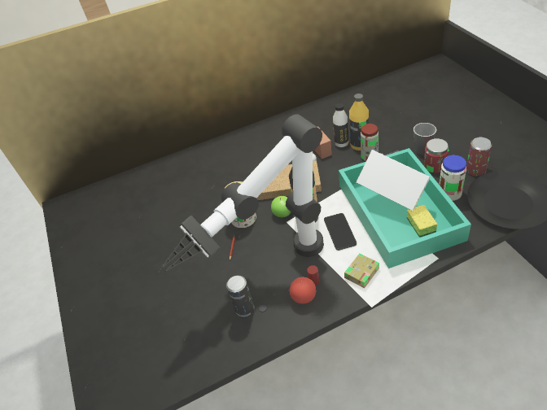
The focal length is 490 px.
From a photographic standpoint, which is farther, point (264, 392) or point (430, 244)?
point (264, 392)

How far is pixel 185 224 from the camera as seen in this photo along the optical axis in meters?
1.23

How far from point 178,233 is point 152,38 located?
640mm

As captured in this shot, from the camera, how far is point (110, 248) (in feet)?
5.34

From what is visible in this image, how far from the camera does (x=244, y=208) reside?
4.201 feet

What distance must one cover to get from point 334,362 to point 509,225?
36.47 inches

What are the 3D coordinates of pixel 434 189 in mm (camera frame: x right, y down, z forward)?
(508, -50, 1518)

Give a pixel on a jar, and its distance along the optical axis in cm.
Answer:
(452, 176), 147.0 cm

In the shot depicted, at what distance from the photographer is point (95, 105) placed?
5.542ft

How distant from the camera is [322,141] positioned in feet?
5.72

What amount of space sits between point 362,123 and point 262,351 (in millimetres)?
858

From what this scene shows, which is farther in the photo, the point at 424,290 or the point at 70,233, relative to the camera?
the point at 424,290

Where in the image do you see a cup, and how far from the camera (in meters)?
(423, 136), 1.653 meters

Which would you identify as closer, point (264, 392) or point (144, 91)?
point (144, 91)

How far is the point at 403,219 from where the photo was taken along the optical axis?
1.52 m

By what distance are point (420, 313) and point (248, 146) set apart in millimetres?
1021

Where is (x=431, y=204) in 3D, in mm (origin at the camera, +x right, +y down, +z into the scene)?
(510, -1, 1549)

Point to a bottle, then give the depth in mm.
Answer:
(340,126), 1748 mm

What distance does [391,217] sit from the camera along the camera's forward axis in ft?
5.04

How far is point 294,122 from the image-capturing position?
1.20m
